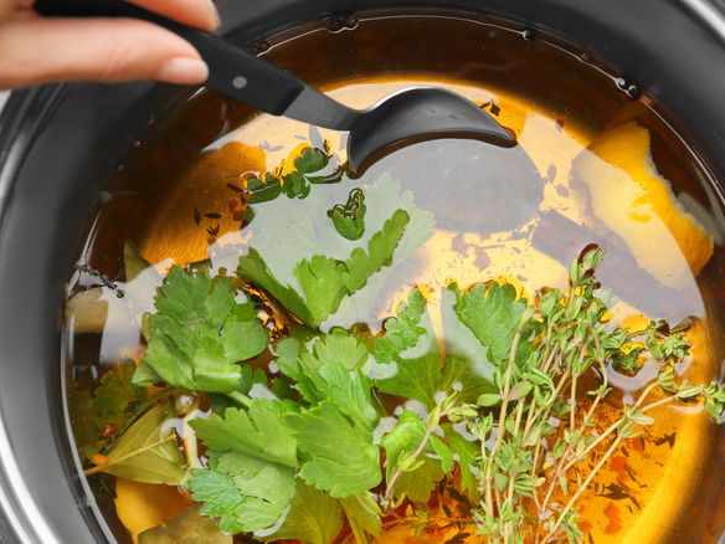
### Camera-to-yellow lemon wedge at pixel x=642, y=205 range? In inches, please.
10.4 in

